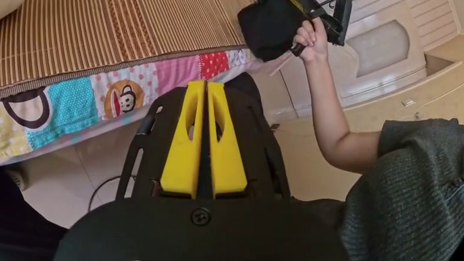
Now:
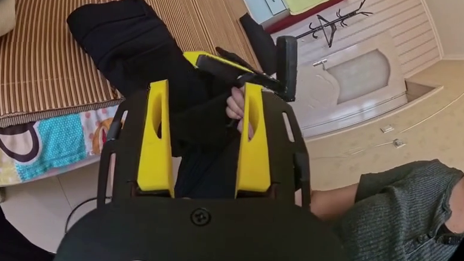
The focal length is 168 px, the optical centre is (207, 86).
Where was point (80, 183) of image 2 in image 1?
[104, 163]
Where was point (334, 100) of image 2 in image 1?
[353, 73]
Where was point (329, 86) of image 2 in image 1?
[349, 59]
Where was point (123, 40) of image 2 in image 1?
moved
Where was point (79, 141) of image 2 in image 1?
[90, 104]
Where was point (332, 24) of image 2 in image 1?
out of view
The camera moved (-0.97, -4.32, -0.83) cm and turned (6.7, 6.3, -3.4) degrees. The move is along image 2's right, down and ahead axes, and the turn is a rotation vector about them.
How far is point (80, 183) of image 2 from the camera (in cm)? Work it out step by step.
In image 1: (104, 163)
Lens distortion: too large to triangulate
Depth by eye ≈ 57.9 cm
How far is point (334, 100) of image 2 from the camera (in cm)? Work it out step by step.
In image 1: (353, 73)
Lens distortion: too large to triangulate
Depth by eye ≈ 200.6 cm
